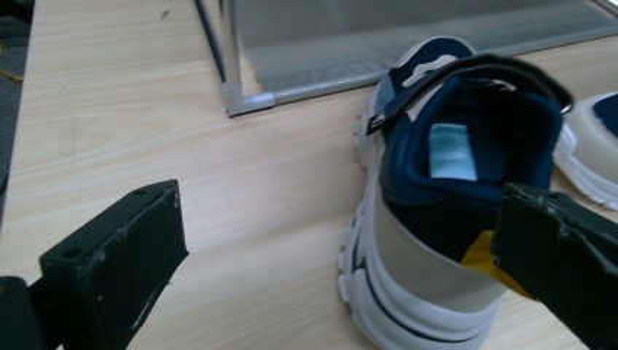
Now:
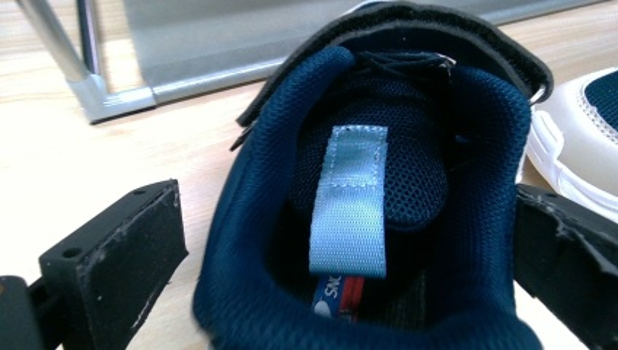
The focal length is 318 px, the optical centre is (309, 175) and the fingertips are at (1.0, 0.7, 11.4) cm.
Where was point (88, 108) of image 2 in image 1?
[231, 105]
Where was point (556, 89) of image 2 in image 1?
[574, 106]
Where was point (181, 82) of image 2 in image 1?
[293, 89]
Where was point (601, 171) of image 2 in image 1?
[602, 163]
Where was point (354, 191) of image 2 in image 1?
[454, 161]
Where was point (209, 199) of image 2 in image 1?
[321, 173]
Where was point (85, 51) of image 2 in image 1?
[217, 63]
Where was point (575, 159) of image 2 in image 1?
[584, 155]
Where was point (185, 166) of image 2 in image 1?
[301, 150]
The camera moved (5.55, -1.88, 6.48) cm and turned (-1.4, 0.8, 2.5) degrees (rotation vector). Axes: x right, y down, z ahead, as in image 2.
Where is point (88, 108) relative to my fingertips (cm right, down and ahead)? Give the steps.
Match in image 1: (231, 105)
Lens distortion: small
Corrected for the turn = (231, 105) rotated by (1.4, -0.8, -2.5) degrees = (223, 100)
Parallax in x = 223 − 88 = 135 px
Pixels from centre = 223 − 309 = -86 px
Depth = (focal length × move right − pixels from centre × move ahead) ÷ parallax = (318 × 5.55 − (-86) × 6.48) ÷ 135 = (1764.9 − (-557.28)) ÷ 135 = 2322.18 ÷ 135 = 17.2 cm
Right of the camera ≈ -12.1 cm
Down from the camera ≈ -3.7 cm
Offset = (right, down, depth) − fingertips = (-12.1, -3.7, 17.2) − (1.0, 0.7, 11.4) = (-13.1, -4.4, 5.8) cm
Between the fingers? no
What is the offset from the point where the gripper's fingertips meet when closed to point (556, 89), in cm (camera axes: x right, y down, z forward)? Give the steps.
Match in image 1: (574, 106)
Lens distortion: small
Corrected for the turn = (574, 106) rotated by (1.4, -0.8, -2.5) degrees = (565, 87)
Parallax in x = 565 − 556 = 9 px, too small to triangulate
Depth ≈ 15.4 cm
Right of the camera = (x − centre x) × depth ÷ focal length = (556 − 309) × 15.4 ÷ 318 = 12.0 cm
Down from the camera = (y − centre y) × depth ÷ focal length = (89 − 175) × 15.4 ÷ 318 = -4.2 cm
Offset = (right, down, depth) − fingertips = (12.0, -4.2, 15.4) − (1.0, 0.7, 11.4) = (11.0, -4.9, 4.0) cm
Between the fingers? no
